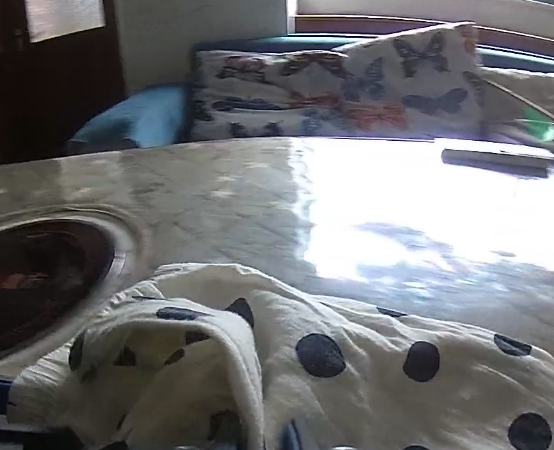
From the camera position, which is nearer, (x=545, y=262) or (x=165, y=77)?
(x=545, y=262)

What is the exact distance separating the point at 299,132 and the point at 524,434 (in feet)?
4.979

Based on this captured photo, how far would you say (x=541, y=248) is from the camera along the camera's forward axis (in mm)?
357

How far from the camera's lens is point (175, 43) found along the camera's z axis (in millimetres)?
1913

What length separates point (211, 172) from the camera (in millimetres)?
526

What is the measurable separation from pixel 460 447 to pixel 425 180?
357 mm

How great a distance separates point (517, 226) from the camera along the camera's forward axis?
0.391 metres

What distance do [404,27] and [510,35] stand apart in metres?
0.533

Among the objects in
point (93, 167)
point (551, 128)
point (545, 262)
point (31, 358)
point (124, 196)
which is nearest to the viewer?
point (31, 358)

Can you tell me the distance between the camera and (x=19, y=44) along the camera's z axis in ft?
7.303

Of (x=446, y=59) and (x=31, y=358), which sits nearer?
(x=31, y=358)

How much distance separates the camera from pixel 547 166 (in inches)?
21.16

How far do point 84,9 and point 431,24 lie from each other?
5.630 feet

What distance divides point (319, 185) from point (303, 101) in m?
1.278

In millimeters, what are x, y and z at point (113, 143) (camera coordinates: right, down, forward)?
(-459, -244, 1288)

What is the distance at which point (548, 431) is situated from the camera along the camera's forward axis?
15.9 centimetres

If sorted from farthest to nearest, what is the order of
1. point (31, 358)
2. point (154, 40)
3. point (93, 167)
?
1. point (154, 40)
2. point (93, 167)
3. point (31, 358)

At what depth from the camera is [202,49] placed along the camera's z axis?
1.881m

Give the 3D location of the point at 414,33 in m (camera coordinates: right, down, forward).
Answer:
(0.499, -0.726, 1.613)

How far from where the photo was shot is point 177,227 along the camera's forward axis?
407 mm

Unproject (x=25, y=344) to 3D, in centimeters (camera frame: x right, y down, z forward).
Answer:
(-16.7, 7.3, 27.5)

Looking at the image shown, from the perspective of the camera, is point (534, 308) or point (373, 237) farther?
point (373, 237)

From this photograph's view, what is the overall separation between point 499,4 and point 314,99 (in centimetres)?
138.4
